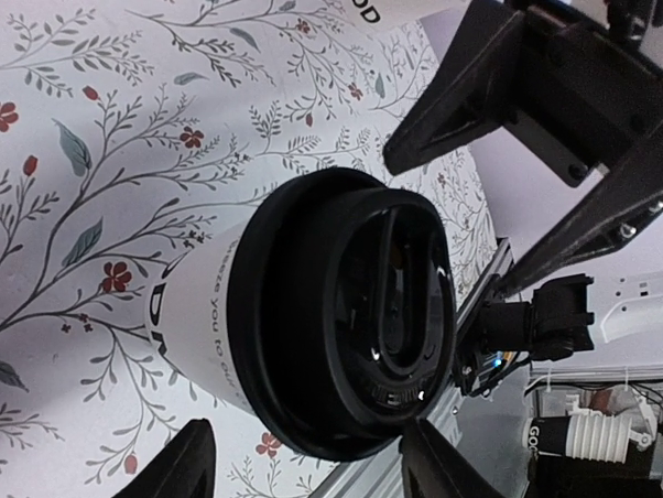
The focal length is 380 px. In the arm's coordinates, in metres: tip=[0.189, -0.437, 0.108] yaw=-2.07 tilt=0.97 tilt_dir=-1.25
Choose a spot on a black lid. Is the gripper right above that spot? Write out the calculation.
Black lid: pixel (336, 355)
Spot straight below the gripper: (308, 437)
Offset right in the picture ≈ -0.009 m, ignoring height (the point only appears right of the landing spot because of the viewpoint)
Offset up in the picture ≈ 0.025 m
Picture right, in the arm's axes = (cos(yaw), sin(yaw)) = (cos(-2.07), sin(-2.07)) = (-0.479, -0.878)
Picture up, in the arm's axes = (-sin(yaw), cos(yaw)) = (0.878, -0.479)
Move = offset right × picture right + offset up × picture up = -0.009 × (-0.479, -0.878) + 0.025 × (0.878, -0.479) = (0.026, -0.004) m
New position = tip + move = (0.189, -0.437) + (0.026, -0.004) = (0.215, -0.441) m
Length of the move = √(0.026² + (-0.004)²) = 0.026 m
Lined up (within 0.02 m)? 0.026 ≥ 0.02, so no
